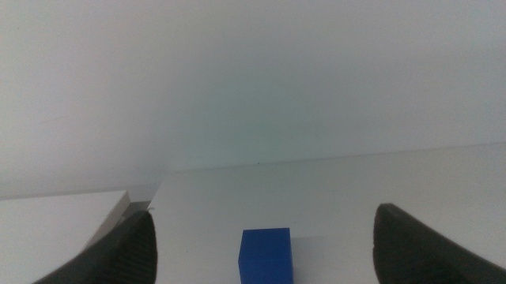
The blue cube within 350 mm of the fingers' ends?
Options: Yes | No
Yes
